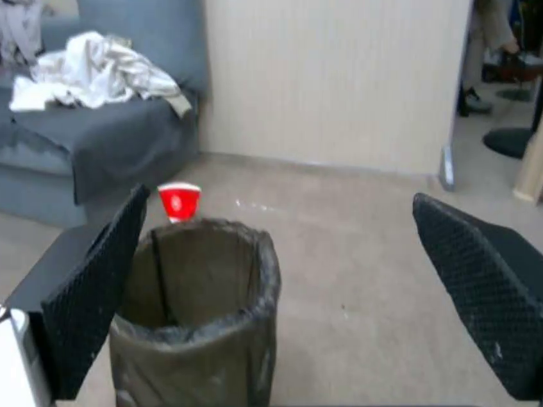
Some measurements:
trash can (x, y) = [206, 311]
